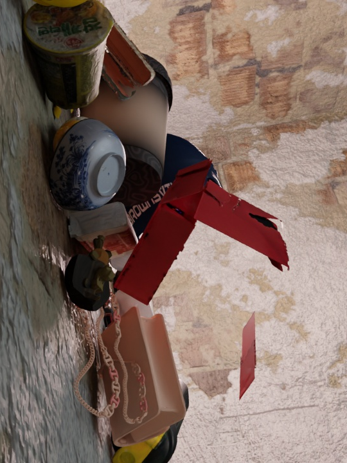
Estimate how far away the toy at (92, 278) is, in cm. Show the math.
Edges: (95, 237), (95, 311)
True size ≈ 8.6 cm
Size in the image = 311 - 237 = 74 px
Focal length ≈ 590 px
Depth = focal length · true size / size in the image = 590 · 8.6 / 74 = 68.6 cm
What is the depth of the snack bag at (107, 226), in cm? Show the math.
Edges: (68, 230), (133, 230)
True size ≈ 9.6 cm
Size in the image = 133 - 68 = 65 px
Depth = focal length · true size / size in the image = 590 · 9.6 / 65 = 87.1 cm
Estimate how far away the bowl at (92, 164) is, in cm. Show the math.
Edges: (82, 116), (82, 211)
True size ≈ 11.1 cm
Size in the image = 211 - 116 = 95 px
Depth = focal length · true size / size in the image = 590 · 11.1 / 95 = 68.9 cm
